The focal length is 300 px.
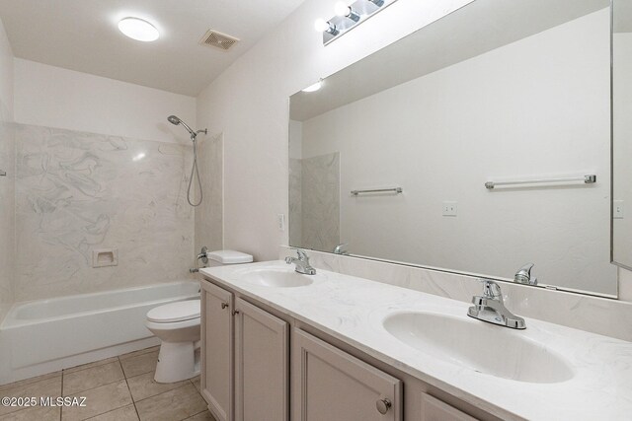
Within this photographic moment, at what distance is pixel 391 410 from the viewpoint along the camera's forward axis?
0.67 metres

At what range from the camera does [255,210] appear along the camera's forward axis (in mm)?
2268

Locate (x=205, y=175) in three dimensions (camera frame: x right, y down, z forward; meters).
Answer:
(-1.14, -0.36, 3.10)

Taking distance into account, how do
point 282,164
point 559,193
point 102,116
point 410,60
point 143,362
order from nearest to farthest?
1. point 559,193
2. point 410,60
3. point 282,164
4. point 143,362
5. point 102,116

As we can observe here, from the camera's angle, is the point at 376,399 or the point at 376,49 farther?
the point at 376,49

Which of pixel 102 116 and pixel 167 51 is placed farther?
pixel 102 116

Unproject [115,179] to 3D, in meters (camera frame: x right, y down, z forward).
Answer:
(-1.95, -0.30, 2.89)

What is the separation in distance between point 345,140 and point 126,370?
2.31 m

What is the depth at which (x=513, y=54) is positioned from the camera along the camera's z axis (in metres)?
0.96

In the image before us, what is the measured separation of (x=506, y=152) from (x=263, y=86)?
172 centimetres

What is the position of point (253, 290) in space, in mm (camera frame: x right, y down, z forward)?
(-258, 329, 1227)

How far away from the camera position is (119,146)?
292cm

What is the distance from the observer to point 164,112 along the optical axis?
3.18 metres

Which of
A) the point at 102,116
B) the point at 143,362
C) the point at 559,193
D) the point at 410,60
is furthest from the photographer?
the point at 102,116

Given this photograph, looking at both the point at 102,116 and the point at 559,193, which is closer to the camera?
the point at 559,193

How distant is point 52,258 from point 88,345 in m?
0.86

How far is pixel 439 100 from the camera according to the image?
1.17 meters

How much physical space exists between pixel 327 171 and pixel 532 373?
1.25 m

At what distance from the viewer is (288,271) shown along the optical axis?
1.65m

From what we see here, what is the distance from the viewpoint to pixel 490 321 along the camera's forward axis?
2.78 ft

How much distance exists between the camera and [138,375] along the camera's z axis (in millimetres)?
2158

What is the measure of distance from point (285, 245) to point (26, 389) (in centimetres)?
197

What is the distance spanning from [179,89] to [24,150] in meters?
1.42
